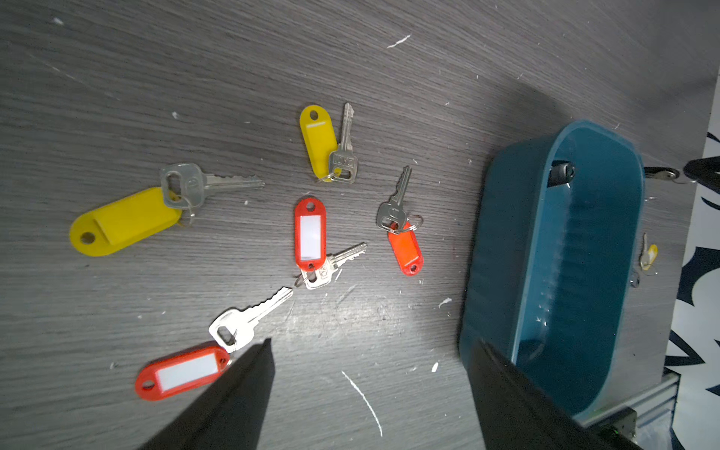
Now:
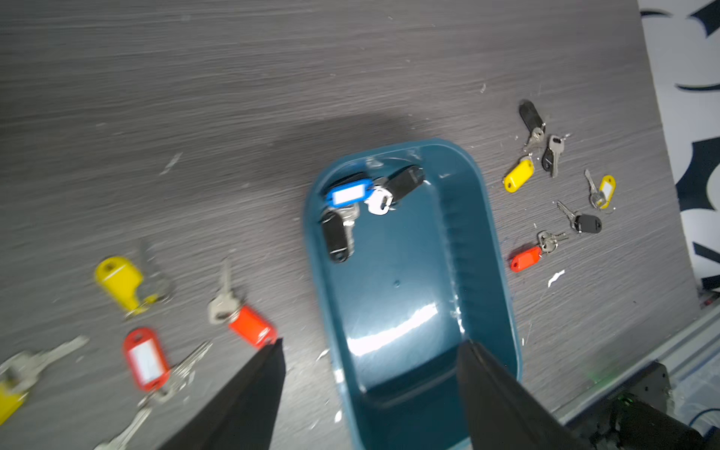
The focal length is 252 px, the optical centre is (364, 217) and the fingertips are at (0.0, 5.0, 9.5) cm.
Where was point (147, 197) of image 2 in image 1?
[368, 63]
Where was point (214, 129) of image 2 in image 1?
[443, 31]
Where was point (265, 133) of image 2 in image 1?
[476, 63]
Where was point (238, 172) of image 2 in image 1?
[446, 87]
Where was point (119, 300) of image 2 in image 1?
[311, 158]
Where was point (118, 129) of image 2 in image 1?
out of view
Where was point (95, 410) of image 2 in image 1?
[244, 267]
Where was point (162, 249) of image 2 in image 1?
[361, 125]
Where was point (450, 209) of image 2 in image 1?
[578, 215]
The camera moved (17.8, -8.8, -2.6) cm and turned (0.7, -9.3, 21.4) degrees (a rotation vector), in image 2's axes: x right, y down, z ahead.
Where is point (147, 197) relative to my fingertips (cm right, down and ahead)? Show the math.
In image 1: (368, 63)
Lens distortion: small
Corrected for the turn = (368, 63) rotated by (-0.7, 9.3, -21.4) degrees = (352, 69)
Disparity in x = 352 - 147 = 205 px
Pixels from centre = 352 - 364 = -12 px
Depth = (focal length * move right - pixels from centre * move ahead) / disparity = (252 * 17.8 - (-12) * (-2.6)) / 205 = (4485.6 - 31.2) / 205 = 4454.4 / 205 = 21.7 cm
Right of the camera ≈ -18.8 cm
Down from the camera ≈ -1.6 cm
From the fingertips = (right, down, depth) - fingertips = (-18.8, -1.6, 21.7) - (0.0, 5.0, 9.5) = (-18.8, -6.6, 12.2) cm
Would the fingertips close on that exact spot? no
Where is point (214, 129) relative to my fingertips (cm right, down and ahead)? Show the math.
In image 1: (443, 31)
Lens distortion: small
Corrected for the turn = (443, 31) rotated by (-0.7, 9.3, -21.4) degrees = (411, 4)
Disparity in x = 411 - 214 = 197 px
Pixels from centre = 411 - 364 = 47 px
Depth = (focal length * move right - pixels from centre * move ahead) / disparity = (252 * 17.8 - 47 * (-2.6)) / 197 = (4485.6 - (-122.2)) / 197 = 4607.8 / 197 = 23.4 cm
Right of the camera ≈ -14.0 cm
Down from the camera ≈ -7.7 cm
From the fingertips = (right, down, depth) - fingertips = (-14.0, -7.7, 23.4) - (0.0, 5.0, 9.5) = (-14.0, -12.7, 13.9) cm
Would the fingertips close on that exact spot? no
